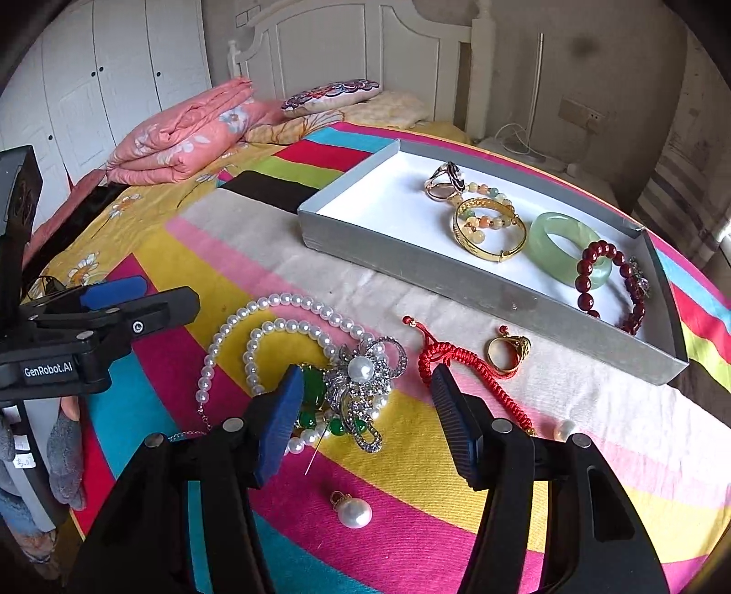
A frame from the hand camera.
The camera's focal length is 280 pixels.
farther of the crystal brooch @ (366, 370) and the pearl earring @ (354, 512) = The crystal brooch
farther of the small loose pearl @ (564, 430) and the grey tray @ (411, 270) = The grey tray
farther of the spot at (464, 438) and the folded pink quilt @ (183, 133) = The folded pink quilt @ (183, 133)
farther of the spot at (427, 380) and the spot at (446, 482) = The spot at (427, 380)
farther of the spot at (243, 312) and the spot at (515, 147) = The spot at (515, 147)
